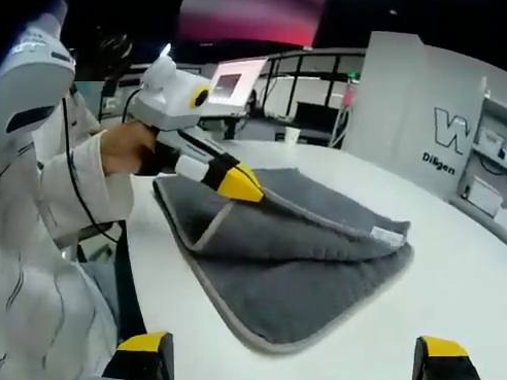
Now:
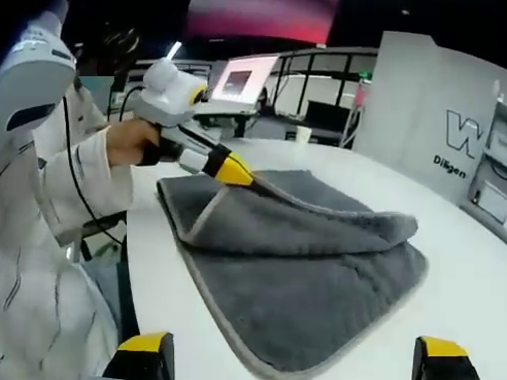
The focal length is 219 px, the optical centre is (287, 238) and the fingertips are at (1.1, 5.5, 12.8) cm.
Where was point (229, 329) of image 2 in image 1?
[235, 324]
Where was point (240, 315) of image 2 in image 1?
[248, 315]
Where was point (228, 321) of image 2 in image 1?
[234, 317]
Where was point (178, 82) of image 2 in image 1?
[178, 80]
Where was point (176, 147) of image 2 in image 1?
[174, 154]
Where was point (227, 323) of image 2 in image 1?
[233, 319]
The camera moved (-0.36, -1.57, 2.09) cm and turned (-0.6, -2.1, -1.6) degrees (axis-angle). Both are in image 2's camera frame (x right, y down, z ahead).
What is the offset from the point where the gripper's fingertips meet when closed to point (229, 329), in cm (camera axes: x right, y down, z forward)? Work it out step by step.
Match in image 1: (235, 324)
Lens distortion: too large to triangulate
Depth ≈ 15.7 cm
Right of the camera ≈ -4.6 cm
Down from the camera ≈ 7.2 cm
From the fingertips = (right, down, depth) − fingertips = (-4.6, 7.2, 15.7) − (1.1, 5.5, 12.8) = (-5.7, 1.7, 2.9) cm
If I closed now, would that point be between the fingertips? no
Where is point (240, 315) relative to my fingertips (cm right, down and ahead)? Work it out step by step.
Match in image 1: (248, 315)
Lens distortion: too large to triangulate
Depth ≈ 16.4 cm
Right of the camera ≈ -3.8 cm
Down from the camera ≈ 6.2 cm
From the fingertips = (right, down, depth) − fingertips = (-3.8, 6.2, 16.4) − (1.1, 5.5, 12.8) = (-4.9, 0.7, 3.6) cm
If I closed now, would that point be between the fingertips? no
